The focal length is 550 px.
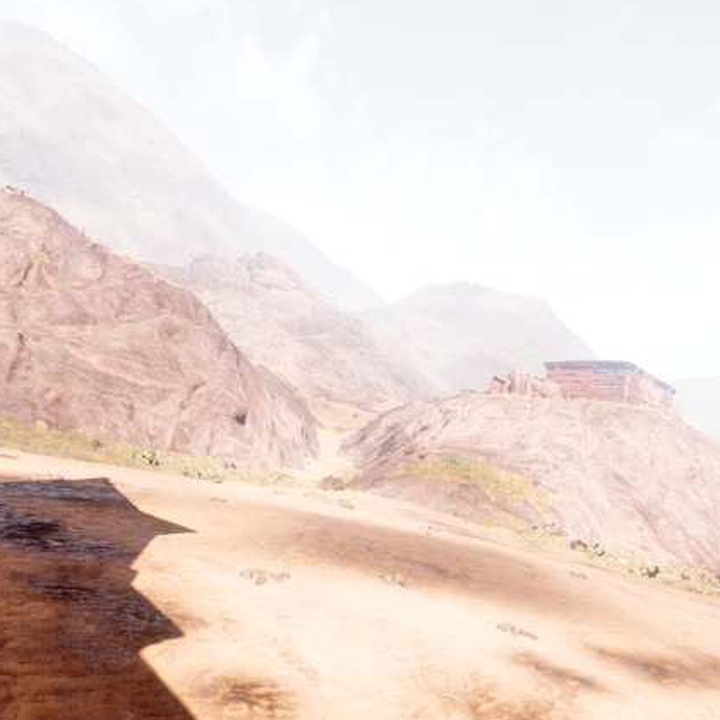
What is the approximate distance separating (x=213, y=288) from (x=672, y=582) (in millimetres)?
58470

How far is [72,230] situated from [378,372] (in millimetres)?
39725

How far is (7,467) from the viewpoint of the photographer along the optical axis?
44.0 feet

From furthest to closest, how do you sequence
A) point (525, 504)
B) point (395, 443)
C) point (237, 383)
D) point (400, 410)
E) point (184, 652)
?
point (400, 410) → point (395, 443) → point (237, 383) → point (525, 504) → point (184, 652)

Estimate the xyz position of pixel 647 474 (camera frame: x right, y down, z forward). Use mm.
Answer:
(14922, 5962, 27900)

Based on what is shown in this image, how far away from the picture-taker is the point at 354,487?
26077 millimetres

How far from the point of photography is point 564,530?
74.2ft

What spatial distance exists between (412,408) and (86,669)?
3544cm

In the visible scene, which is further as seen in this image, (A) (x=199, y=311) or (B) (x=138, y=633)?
(A) (x=199, y=311)

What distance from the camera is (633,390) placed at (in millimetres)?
47478

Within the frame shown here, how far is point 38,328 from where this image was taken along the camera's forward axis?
24.8 metres

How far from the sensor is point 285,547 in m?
10.4

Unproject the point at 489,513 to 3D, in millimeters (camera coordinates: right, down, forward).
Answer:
(5361, 6363, 22295)

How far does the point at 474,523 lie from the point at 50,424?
56.4ft

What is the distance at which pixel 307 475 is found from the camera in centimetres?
2975

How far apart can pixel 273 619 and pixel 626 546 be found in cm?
2224

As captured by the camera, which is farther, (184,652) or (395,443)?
(395,443)

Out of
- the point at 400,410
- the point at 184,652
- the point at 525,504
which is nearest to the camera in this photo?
the point at 184,652

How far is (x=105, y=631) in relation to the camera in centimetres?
485

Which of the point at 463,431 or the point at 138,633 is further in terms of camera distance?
the point at 463,431

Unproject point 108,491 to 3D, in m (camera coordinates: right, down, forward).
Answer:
(-5.82, 3.08, 12.84)

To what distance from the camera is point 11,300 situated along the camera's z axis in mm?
25399

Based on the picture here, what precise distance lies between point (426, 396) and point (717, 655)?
63.5 m
